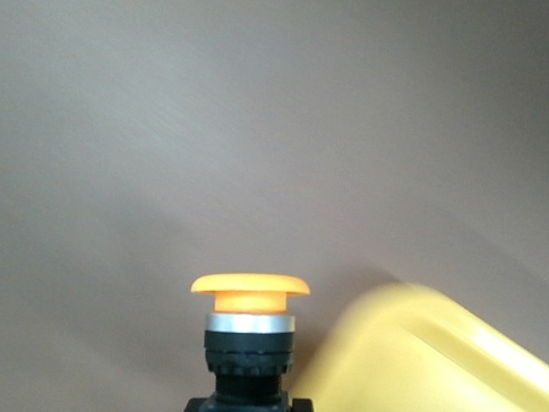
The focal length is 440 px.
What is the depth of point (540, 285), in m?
0.244
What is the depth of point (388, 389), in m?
0.241
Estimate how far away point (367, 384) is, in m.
0.241
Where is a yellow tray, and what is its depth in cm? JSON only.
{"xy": [412, 379], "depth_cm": 24.2}
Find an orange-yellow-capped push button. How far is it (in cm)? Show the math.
Pixel: (241, 292)
Edge pixels: (191, 290), (290, 295)
Size in pixels = sqrt((290 - 191)^2 + (295 - 290)^2) = 99 px
Physical size: about 3.2 cm
Distance from the camera = focal length * physical size / size in pixels = 440 * 3.2 / 99 = 14.2 cm
